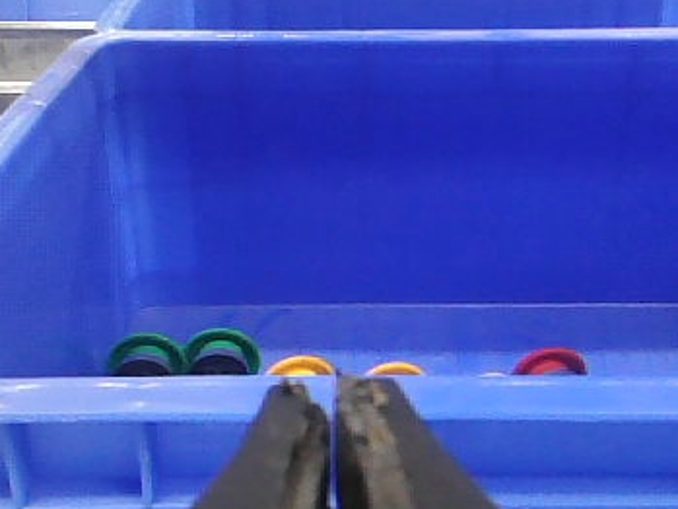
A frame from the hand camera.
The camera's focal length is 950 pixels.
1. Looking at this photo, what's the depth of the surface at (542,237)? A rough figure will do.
21 inches
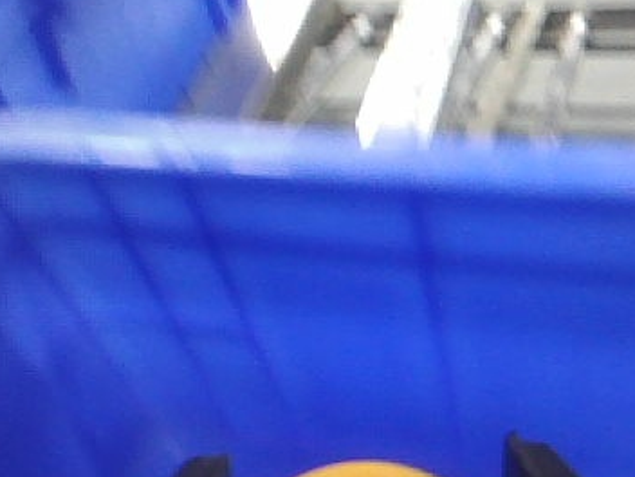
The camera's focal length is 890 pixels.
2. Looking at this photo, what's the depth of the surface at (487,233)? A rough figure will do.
9 inches
